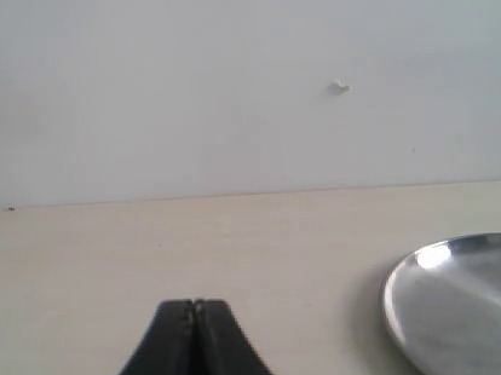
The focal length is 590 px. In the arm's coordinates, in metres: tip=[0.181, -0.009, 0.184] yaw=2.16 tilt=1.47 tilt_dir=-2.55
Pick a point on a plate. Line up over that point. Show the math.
Plate: at (495, 327)
Going straight down, the gripper lands: below the picture
Offset right in the picture ≈ 0.214 m
Offset up in the picture ≈ 0.262 m
Picture right, in the arm's axes = (cos(yaw), sin(yaw)) = (cos(2.16), sin(2.16)) = (-0.556, 0.831)
Picture up, in the arm's axes = (-sin(yaw), cos(yaw)) = (-0.831, -0.556)
Move = offset right × picture right + offset up × picture up = 0.214 × (-0.556, 0.831) + 0.262 × (-0.831, -0.556) = (-0.337, 0.032) m
New position = tip + move = (0.181, -0.009) + (-0.337, 0.032) = (-0.156, 0.023) m
Length of the move = √((-0.337)² + 0.032²) = 0.339 m
Lined up before the move (within 0.02 m)? 0.339 ≥ 0.02, so no
